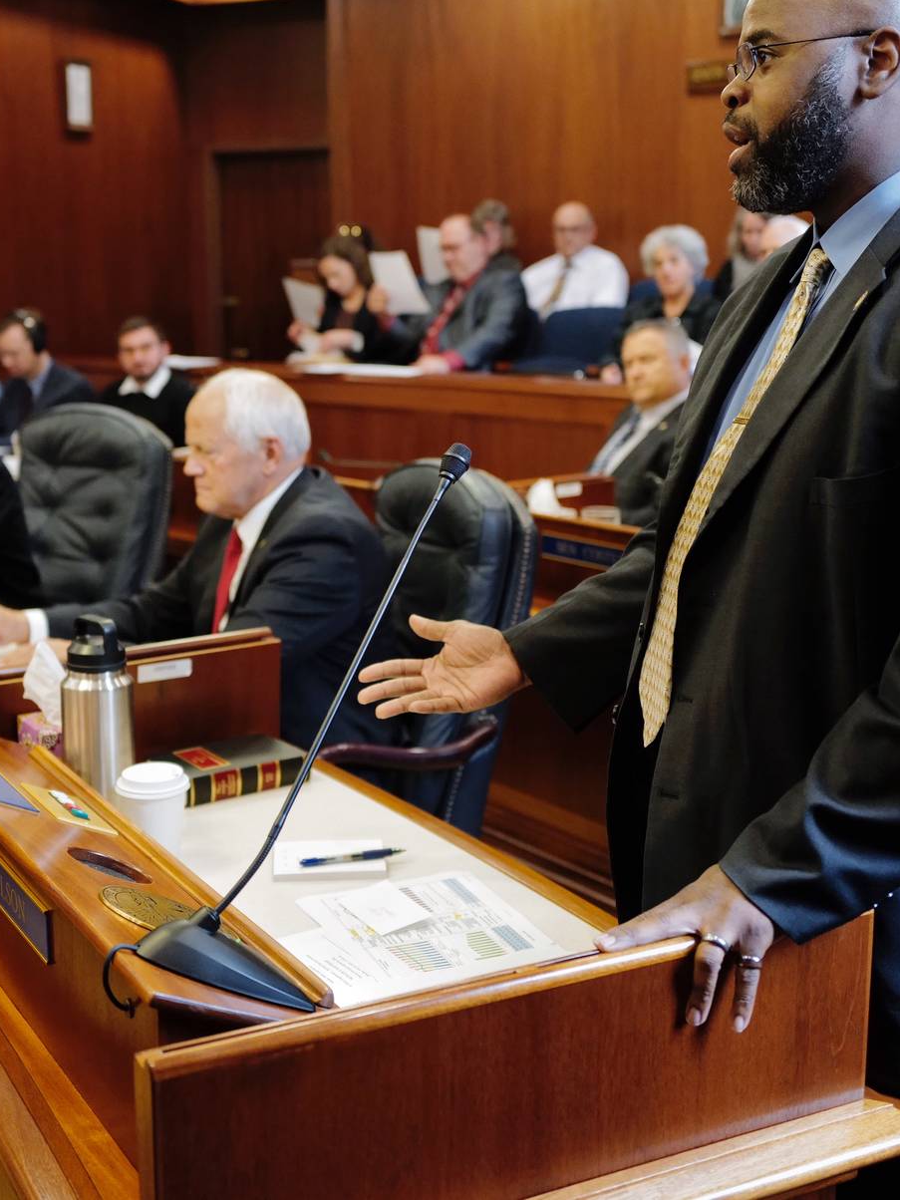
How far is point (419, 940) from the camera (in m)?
1.467
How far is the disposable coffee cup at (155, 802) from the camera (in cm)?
166.9
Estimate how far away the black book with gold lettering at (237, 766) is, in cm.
194.8
